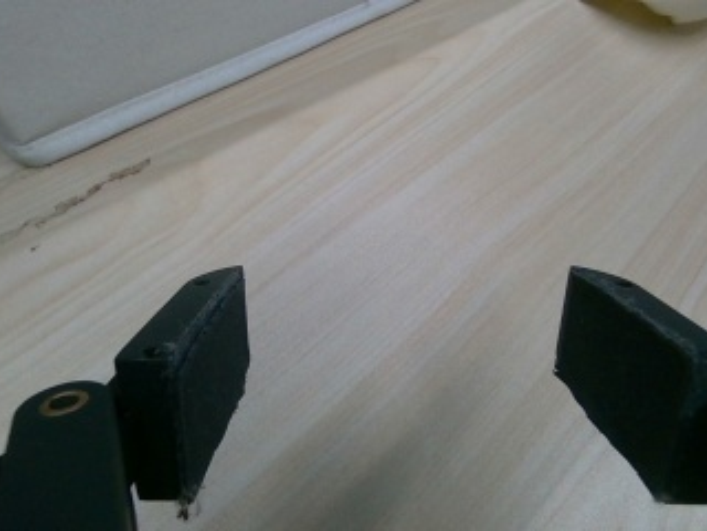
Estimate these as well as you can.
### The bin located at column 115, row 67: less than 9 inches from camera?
Yes.

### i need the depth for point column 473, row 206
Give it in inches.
7.6

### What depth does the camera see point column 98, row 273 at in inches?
6.4

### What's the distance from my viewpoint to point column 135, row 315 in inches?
6.1

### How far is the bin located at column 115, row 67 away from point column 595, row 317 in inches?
7.4

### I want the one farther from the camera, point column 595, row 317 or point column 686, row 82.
point column 686, row 82

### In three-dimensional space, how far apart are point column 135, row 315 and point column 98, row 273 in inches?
0.9

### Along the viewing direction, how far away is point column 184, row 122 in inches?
8.1

